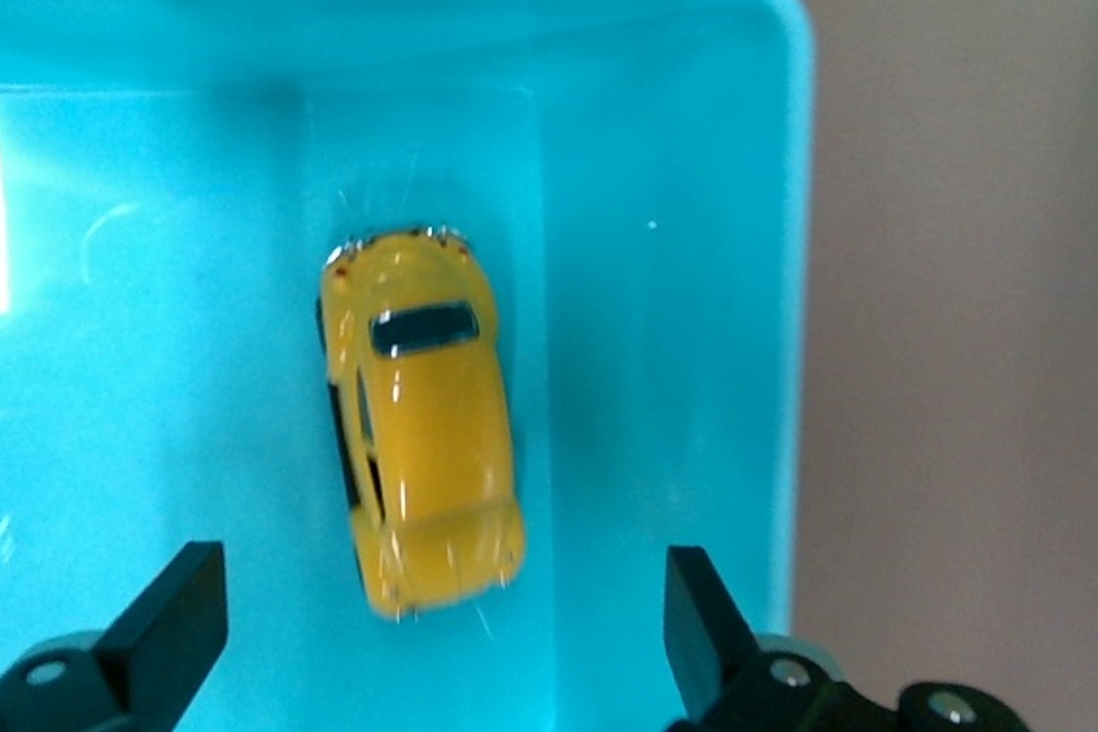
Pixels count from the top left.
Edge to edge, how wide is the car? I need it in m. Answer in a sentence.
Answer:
Measured across, the car comes to 0.045 meters.
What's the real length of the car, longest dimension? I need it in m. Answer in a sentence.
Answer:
Measured end to end, the car is approximately 0.099 meters.
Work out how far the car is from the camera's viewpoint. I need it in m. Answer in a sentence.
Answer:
From where the picture was taken, the car is about 0.183 meters away.
